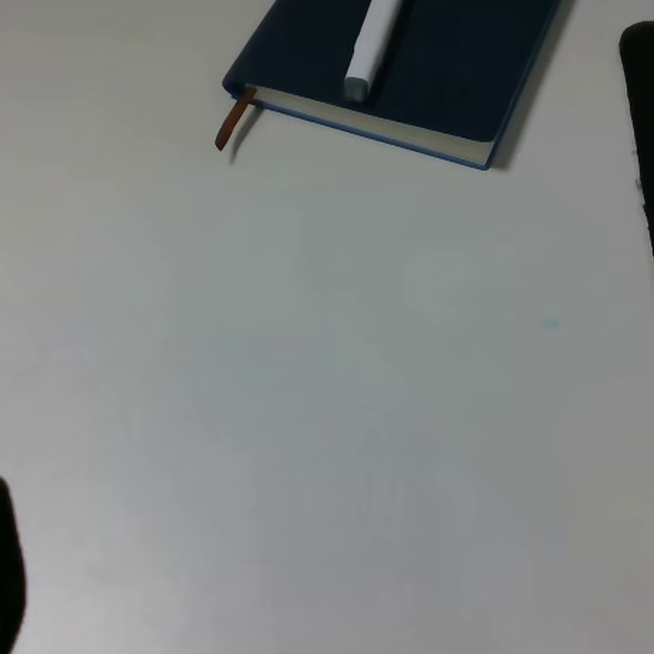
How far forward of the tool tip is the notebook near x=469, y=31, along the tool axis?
40.6cm

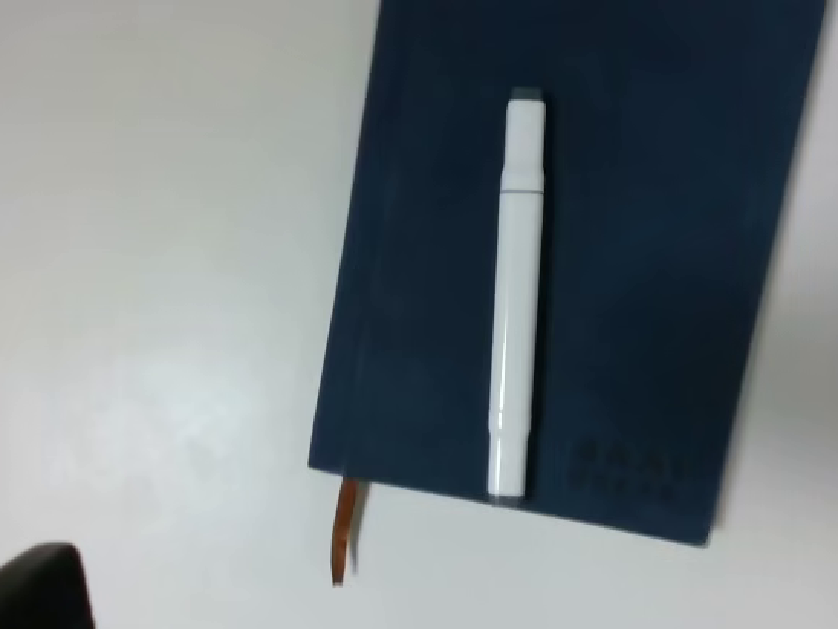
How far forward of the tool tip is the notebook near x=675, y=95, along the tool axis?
24.6cm

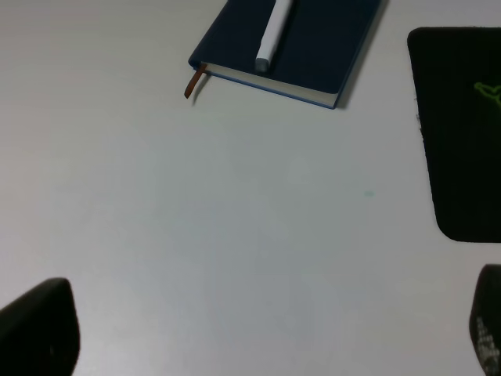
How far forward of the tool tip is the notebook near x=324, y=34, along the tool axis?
40.3cm

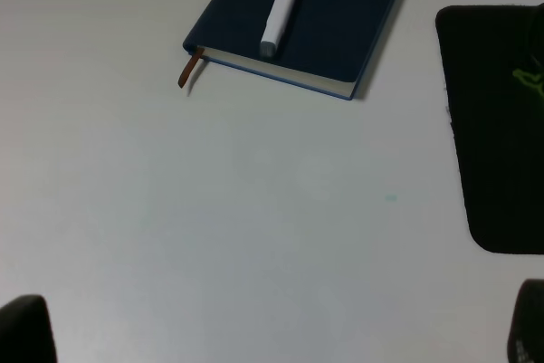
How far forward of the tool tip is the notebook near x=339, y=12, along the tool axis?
40.6cm

